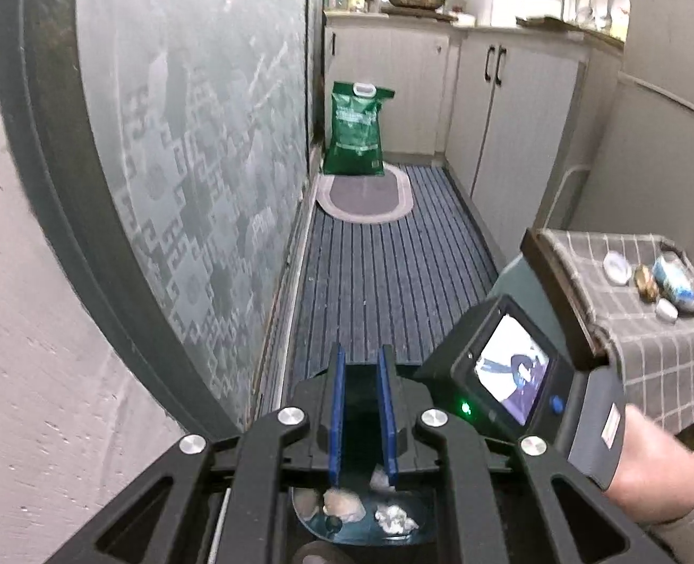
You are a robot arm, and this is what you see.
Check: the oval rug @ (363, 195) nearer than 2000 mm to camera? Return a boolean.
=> true
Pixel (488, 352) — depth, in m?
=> 0.150 m
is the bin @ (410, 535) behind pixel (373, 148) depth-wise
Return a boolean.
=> false
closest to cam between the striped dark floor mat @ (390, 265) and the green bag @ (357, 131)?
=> the striped dark floor mat
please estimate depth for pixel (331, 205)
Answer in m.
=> 1.200 m
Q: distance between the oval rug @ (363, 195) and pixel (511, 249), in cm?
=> 64.0 cm
